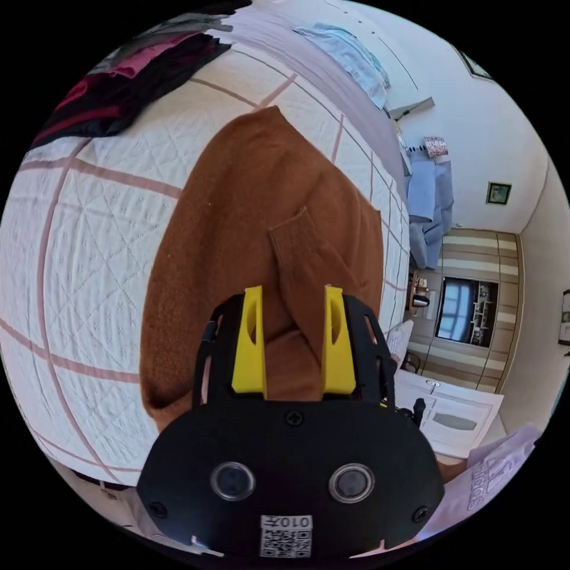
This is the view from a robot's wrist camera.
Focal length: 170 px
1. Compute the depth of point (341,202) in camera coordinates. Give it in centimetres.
29.0
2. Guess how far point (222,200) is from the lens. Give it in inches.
6.3
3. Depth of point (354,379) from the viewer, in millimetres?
65
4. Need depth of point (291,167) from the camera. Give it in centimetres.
21.2
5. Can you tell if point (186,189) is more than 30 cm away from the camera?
Nope
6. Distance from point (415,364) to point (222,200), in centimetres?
416.0
